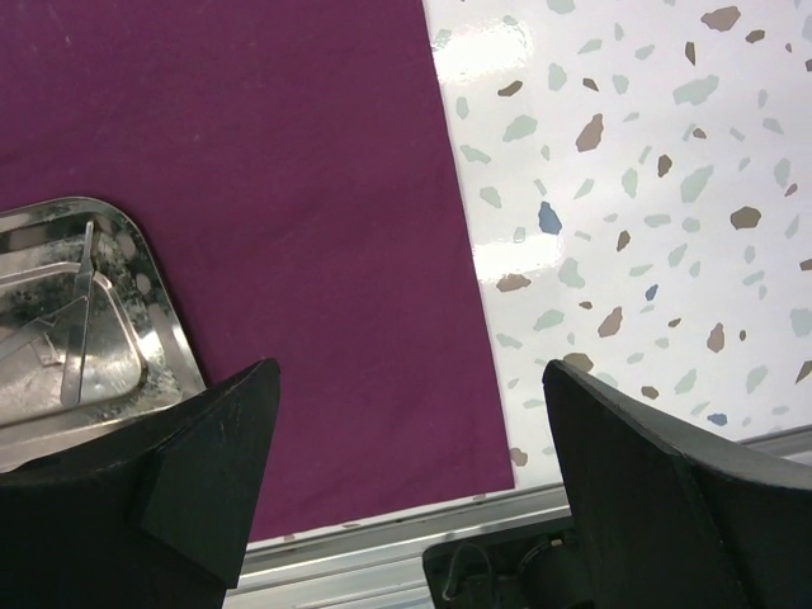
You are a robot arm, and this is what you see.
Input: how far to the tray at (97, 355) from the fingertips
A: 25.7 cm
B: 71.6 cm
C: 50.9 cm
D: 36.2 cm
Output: A
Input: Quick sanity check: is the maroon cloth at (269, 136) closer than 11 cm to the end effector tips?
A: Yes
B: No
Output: B
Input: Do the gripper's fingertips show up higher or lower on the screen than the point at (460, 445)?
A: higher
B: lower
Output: A
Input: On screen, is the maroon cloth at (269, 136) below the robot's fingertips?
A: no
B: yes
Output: A
